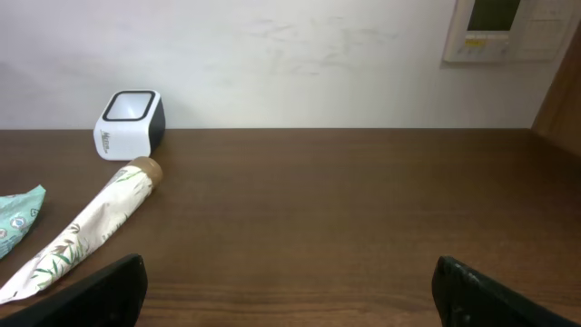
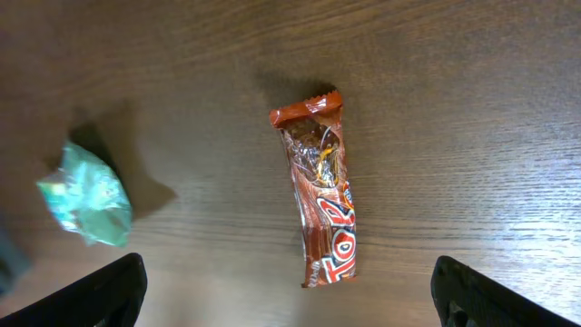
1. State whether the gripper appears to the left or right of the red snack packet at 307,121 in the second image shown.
left
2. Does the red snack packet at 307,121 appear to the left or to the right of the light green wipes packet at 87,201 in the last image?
right
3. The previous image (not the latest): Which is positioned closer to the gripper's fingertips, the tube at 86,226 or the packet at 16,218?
the tube
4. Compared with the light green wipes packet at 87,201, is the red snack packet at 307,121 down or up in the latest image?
up
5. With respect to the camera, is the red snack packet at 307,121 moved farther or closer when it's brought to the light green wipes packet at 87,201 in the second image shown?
farther
